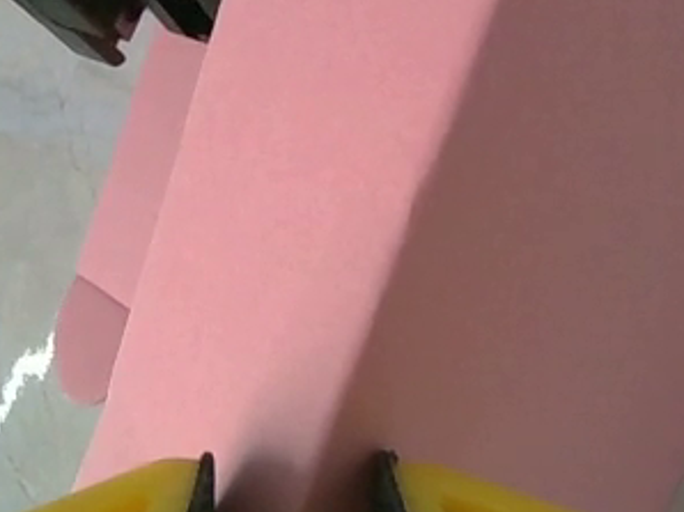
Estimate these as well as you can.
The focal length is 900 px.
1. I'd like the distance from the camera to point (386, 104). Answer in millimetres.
87 millimeters
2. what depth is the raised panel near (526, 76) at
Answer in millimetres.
88 millimeters
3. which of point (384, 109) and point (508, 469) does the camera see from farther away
Point (508, 469)
